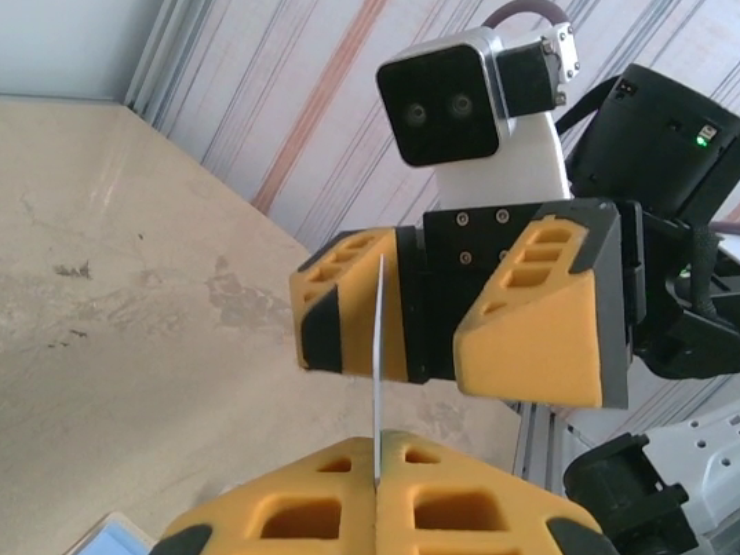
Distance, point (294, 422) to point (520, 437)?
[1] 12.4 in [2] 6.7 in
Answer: [1]
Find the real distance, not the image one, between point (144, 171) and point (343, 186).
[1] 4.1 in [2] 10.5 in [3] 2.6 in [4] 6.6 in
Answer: [2]
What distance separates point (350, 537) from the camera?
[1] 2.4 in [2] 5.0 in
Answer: [1]
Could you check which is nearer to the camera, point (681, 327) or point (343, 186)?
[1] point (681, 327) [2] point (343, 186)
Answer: [1]
